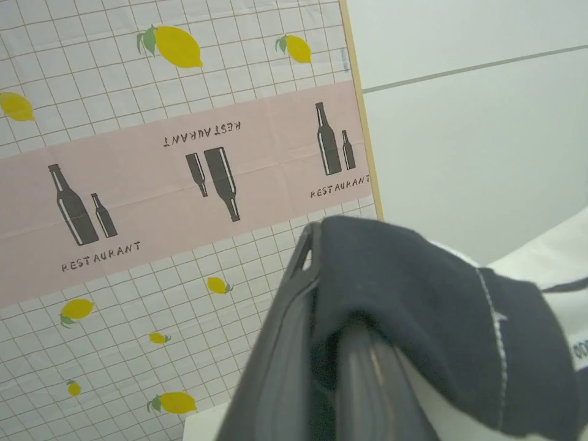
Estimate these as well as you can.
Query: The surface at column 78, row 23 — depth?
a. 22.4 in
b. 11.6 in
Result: a
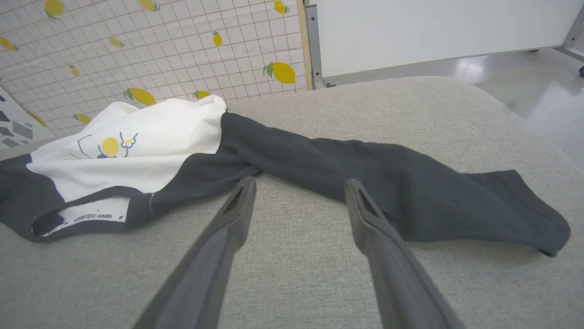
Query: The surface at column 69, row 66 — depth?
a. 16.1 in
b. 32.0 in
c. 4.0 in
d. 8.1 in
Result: b
